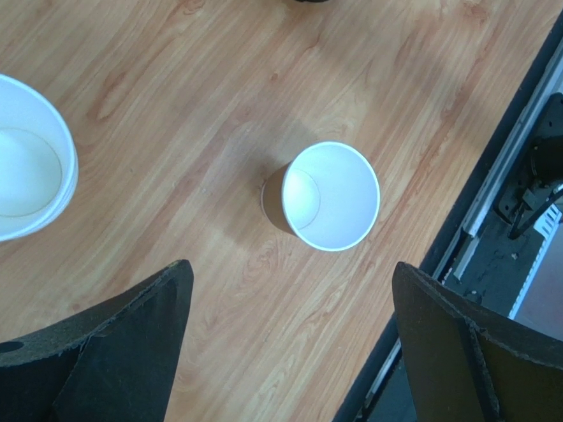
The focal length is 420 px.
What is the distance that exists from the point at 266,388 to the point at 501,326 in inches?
14.12

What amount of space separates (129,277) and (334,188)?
0.202 metres

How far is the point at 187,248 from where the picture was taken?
380 mm

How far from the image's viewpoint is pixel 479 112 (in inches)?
20.26

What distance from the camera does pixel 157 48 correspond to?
37.3 cm

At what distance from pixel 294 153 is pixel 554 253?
0.406 meters

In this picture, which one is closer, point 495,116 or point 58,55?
point 58,55

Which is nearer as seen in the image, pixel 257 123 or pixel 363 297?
pixel 257 123

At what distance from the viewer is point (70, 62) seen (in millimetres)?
347

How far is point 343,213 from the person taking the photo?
38.2 cm

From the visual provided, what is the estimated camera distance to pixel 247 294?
401 millimetres

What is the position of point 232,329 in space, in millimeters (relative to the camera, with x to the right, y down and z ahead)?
(-47, 113, 395)

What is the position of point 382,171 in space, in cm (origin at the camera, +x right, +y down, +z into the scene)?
(11.3, -4.3, 46.0)

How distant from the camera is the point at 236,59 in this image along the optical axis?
0.399 m

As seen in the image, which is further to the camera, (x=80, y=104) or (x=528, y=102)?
(x=528, y=102)

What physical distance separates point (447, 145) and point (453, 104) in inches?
2.01

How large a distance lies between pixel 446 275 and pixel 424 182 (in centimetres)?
11.6

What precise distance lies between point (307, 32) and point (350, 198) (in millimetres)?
183

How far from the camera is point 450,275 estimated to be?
0.492m

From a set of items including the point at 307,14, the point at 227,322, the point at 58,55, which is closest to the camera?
the point at 58,55

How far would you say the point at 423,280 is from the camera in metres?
0.120

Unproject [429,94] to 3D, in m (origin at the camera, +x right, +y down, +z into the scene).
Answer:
(0.174, -0.137, 0.485)

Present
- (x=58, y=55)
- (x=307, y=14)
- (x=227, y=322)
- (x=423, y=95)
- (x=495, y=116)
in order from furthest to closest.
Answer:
(x=495, y=116)
(x=423, y=95)
(x=307, y=14)
(x=227, y=322)
(x=58, y=55)
